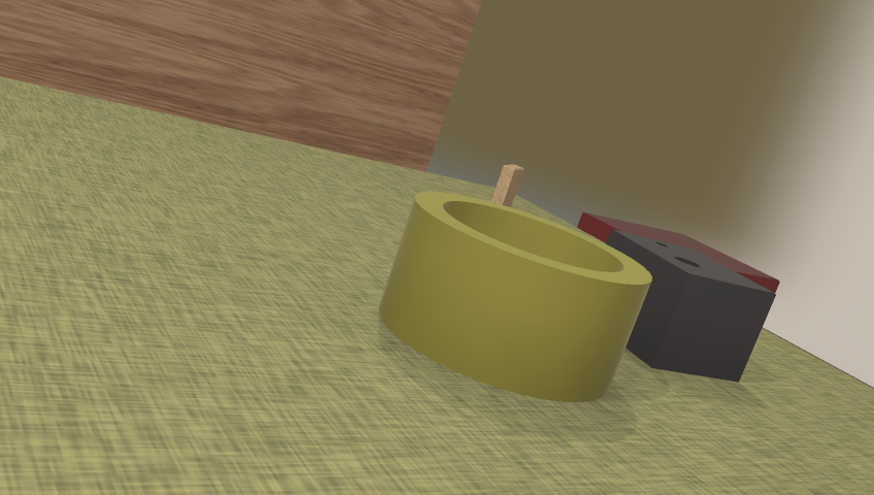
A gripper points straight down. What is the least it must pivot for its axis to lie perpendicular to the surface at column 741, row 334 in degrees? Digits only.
90
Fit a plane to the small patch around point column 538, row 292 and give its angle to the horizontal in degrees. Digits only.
90
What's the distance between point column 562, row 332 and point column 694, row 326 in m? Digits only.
0.117
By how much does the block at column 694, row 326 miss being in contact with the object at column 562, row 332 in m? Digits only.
0.036
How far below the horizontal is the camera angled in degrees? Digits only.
13
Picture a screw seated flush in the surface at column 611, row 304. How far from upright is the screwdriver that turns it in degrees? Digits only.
90
